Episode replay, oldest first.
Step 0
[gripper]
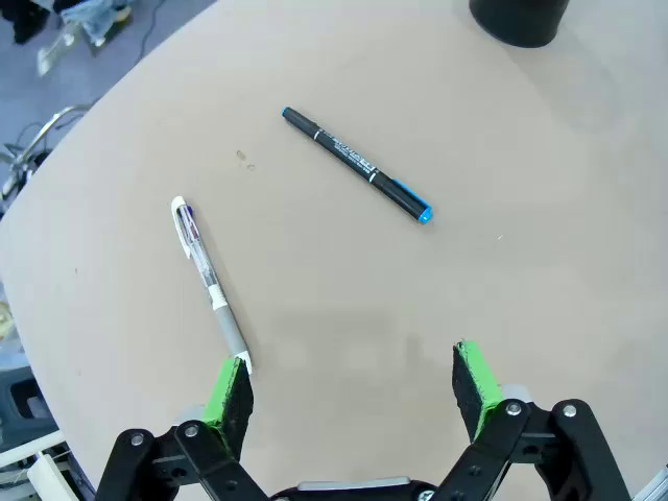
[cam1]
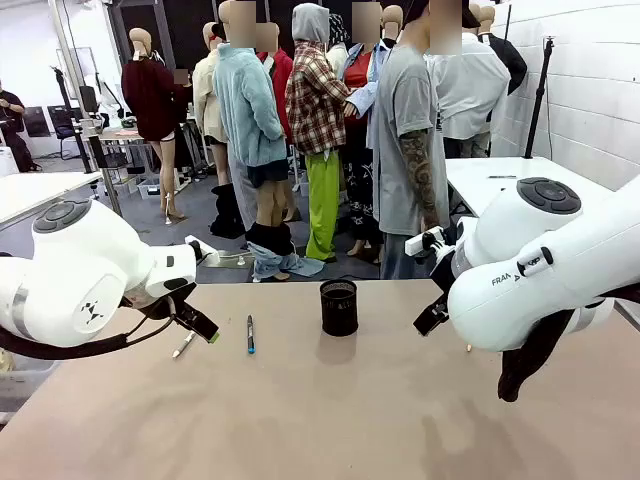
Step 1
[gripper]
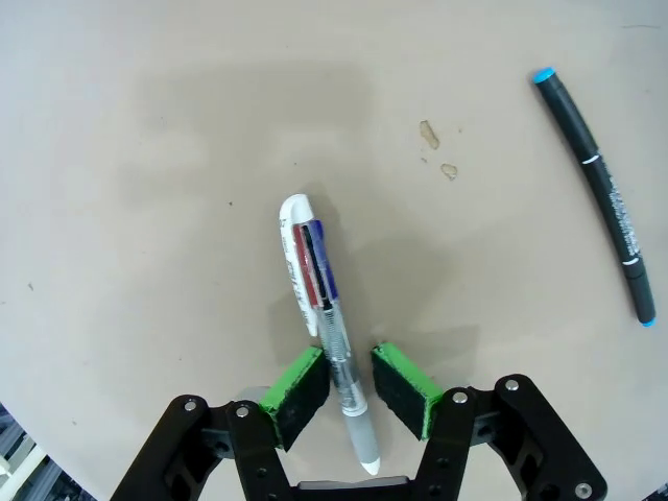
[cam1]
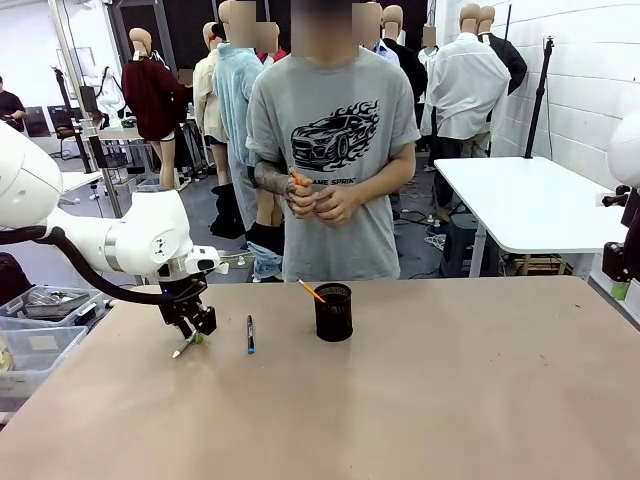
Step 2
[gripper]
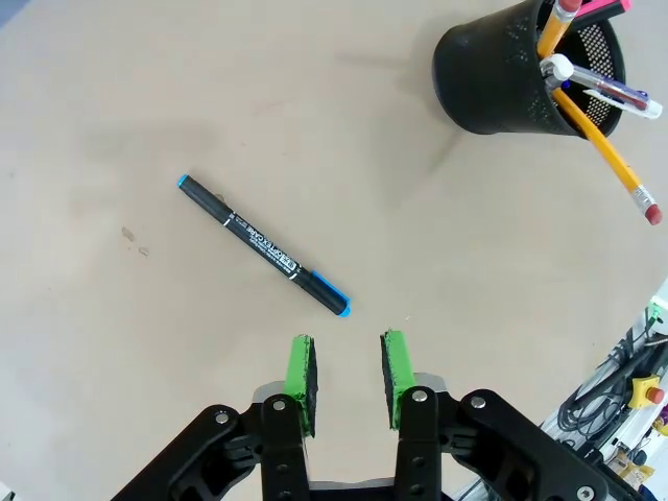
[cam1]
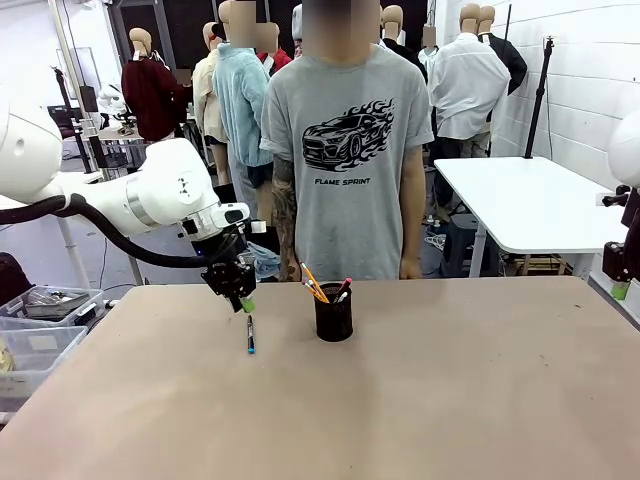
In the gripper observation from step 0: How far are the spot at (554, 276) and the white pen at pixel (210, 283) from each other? 0.242m
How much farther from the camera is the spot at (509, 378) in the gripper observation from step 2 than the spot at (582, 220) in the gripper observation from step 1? 0.198m
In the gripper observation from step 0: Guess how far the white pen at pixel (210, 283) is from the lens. 0.261m
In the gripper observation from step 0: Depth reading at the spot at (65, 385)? 0.285m
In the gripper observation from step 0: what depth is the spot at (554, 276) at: 0.228m
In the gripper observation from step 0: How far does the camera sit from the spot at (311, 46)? 0.278m
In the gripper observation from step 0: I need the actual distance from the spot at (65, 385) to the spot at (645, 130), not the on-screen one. 0.569m
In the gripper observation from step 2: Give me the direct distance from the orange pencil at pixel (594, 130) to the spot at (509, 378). 0.262m
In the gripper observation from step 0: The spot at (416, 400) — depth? 0.235m
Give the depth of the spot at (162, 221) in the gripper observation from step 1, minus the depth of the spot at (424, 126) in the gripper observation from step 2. -0.101m
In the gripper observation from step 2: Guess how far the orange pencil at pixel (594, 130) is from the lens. 0.139m
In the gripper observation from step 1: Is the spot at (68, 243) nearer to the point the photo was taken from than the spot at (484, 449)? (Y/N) Y
